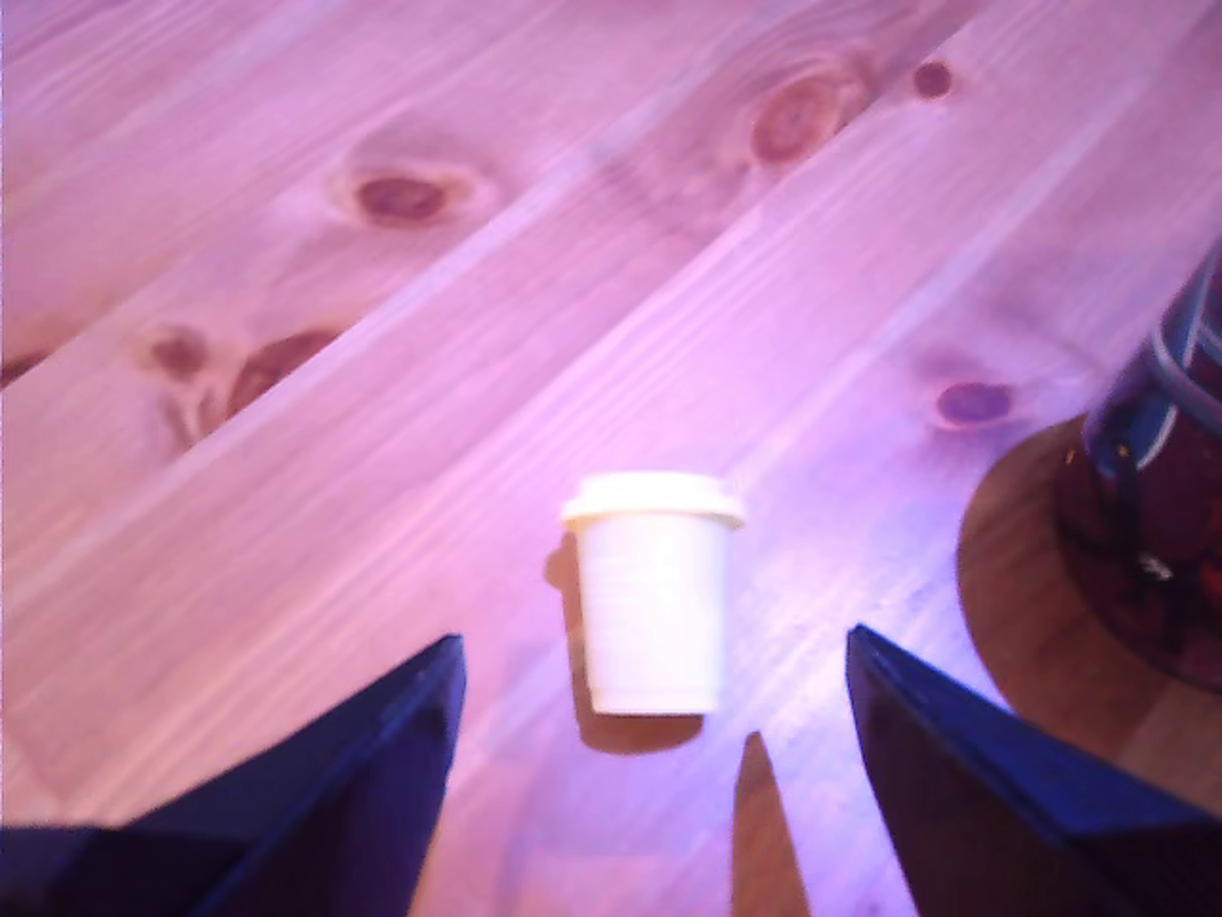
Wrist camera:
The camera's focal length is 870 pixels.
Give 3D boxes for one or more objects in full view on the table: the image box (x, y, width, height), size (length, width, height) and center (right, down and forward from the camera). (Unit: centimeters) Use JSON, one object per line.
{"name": "white paper cup", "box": [563, 472, 182, 242], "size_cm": [4.1, 3.1, 3.4], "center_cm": [0.8, 2.8, 16.7]}

